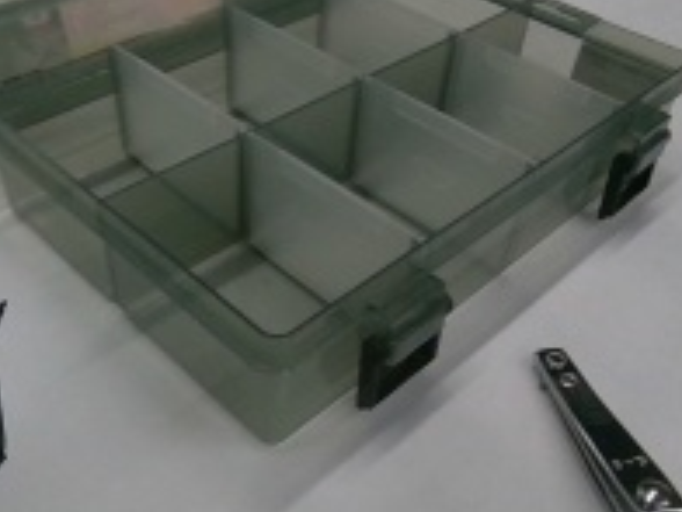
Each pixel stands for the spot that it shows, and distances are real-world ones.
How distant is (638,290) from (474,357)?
63 mm

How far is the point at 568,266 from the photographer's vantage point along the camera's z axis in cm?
24.4

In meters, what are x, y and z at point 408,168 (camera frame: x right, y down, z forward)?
(0.021, -0.027, 0.241)

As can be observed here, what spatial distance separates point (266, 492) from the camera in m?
0.174

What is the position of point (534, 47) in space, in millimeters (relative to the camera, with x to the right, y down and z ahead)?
(74, -80, 302)

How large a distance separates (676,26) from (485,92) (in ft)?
0.565

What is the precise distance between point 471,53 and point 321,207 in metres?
0.099

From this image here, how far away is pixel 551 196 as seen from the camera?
0.743 feet

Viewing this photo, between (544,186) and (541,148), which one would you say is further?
(541,148)

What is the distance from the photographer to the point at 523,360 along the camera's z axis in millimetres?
212

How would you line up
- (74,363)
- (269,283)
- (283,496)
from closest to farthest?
(283,496), (74,363), (269,283)

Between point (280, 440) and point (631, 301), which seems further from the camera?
point (631, 301)

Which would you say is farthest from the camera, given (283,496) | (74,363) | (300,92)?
(300,92)

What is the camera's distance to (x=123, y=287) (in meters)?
0.200

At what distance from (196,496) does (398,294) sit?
0.066 meters

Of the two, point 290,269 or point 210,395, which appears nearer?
point 210,395

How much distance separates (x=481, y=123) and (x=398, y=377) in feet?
0.392

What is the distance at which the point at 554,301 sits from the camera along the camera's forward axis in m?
0.232

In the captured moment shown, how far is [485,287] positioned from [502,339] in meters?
0.022

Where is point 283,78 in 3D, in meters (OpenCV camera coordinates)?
(-0.020, -0.061, 0.265)

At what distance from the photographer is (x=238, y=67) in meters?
0.278

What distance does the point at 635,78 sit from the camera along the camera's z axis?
279mm

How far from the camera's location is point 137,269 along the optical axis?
0.585 feet
